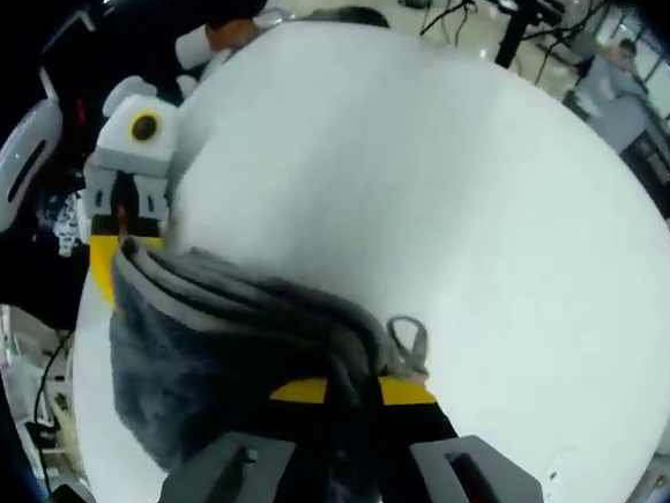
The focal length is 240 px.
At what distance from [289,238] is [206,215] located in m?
0.080

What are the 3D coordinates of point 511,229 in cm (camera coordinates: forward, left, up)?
(15.7, -13.8, 2.0)

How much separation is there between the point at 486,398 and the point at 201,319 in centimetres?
18.9

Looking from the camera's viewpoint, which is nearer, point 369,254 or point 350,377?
point 350,377

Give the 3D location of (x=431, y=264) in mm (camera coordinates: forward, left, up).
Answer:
(157, -65, -8)

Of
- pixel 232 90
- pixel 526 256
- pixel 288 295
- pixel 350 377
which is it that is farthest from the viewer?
pixel 232 90

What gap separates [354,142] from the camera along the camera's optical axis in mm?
190

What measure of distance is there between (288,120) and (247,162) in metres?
0.056

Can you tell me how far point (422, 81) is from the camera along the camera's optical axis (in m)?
0.210

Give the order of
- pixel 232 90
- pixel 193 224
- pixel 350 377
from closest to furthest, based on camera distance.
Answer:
pixel 350 377, pixel 193 224, pixel 232 90

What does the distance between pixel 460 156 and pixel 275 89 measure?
0.668 ft

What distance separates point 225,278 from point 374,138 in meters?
0.157

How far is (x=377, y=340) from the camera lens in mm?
115

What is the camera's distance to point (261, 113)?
21.3cm

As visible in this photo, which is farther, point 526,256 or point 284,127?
point 284,127

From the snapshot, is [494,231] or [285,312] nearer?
[285,312]

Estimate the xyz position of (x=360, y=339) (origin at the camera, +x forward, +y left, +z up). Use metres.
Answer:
(0.116, -0.013, -0.044)

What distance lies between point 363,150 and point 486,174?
10.7cm

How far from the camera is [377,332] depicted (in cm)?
11.8

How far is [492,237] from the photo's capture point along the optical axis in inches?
6.19

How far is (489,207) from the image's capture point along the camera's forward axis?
16.4 cm

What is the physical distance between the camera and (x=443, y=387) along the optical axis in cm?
13.2

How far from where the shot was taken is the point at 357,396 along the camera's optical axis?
9.6 centimetres
